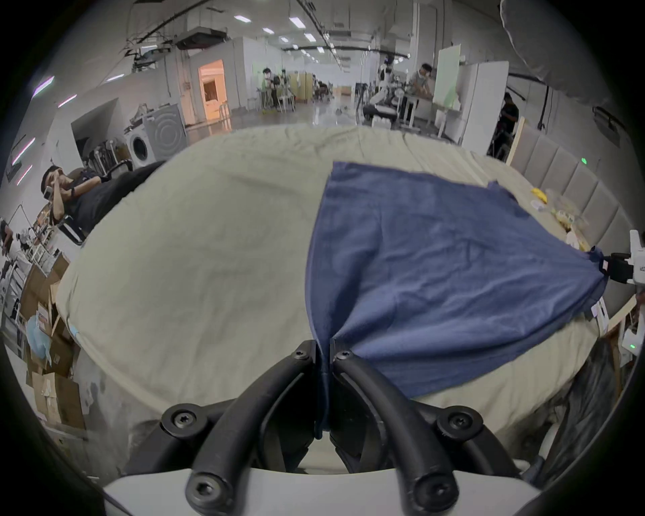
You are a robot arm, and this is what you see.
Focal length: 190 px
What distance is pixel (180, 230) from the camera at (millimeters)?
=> 291
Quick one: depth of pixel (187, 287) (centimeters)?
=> 21.5
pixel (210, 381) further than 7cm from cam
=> Yes.
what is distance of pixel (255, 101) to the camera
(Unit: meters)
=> 4.567
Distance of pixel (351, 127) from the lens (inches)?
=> 30.2
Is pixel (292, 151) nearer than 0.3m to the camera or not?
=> No.
